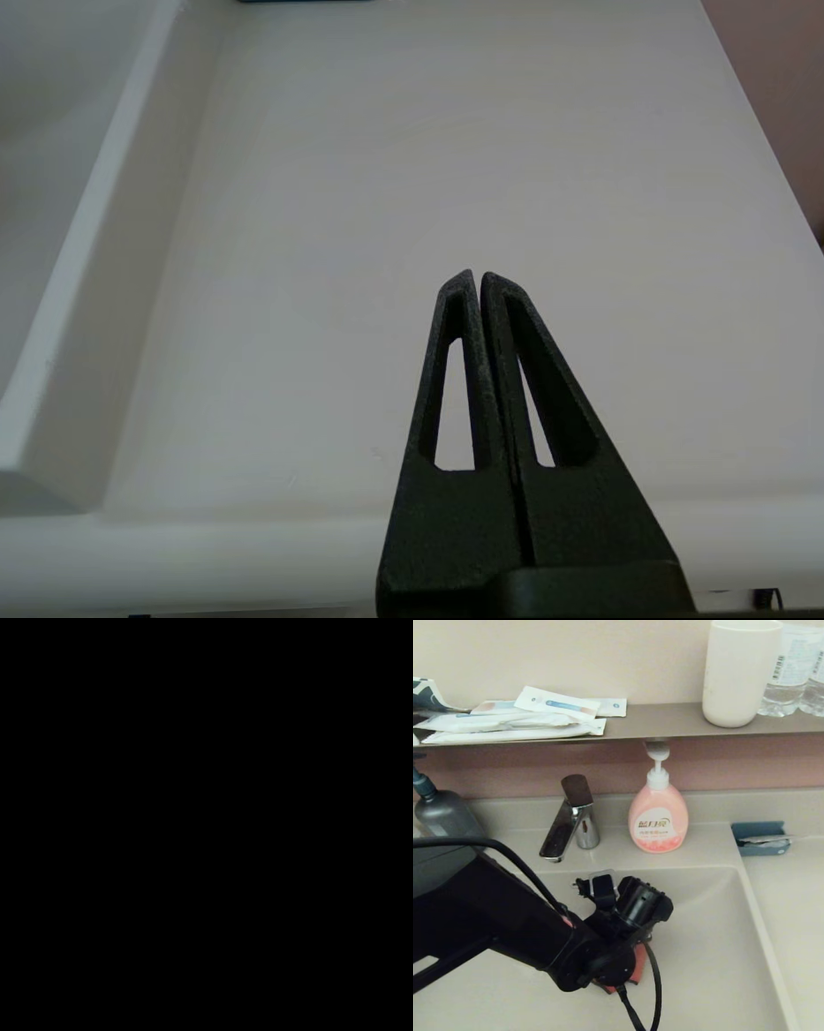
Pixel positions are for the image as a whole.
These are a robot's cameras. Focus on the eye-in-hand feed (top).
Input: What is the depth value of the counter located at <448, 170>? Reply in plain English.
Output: The counter located at <448, 170> sits about 0.359m away.
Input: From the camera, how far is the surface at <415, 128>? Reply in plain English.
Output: Estimated at 0.380m.
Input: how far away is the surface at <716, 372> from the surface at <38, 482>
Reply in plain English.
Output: It's about 0.308m.
